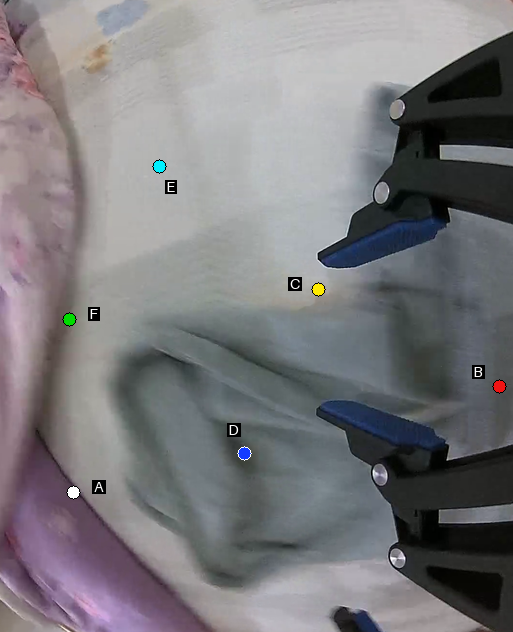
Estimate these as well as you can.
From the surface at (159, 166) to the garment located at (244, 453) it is 23.9 centimetres.
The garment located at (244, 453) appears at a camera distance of 22.8 centimetres.
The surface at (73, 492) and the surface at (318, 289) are 33.6 centimetres apart.
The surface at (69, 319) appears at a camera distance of 23.2 centimetres.
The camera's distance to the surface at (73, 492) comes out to 24.9 centimetres.
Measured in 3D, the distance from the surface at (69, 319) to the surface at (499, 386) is 37.7 centimetres.
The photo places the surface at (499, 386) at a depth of 18.1 centimetres.
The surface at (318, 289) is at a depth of 20.0 centimetres.
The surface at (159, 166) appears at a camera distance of 20.2 centimetres.
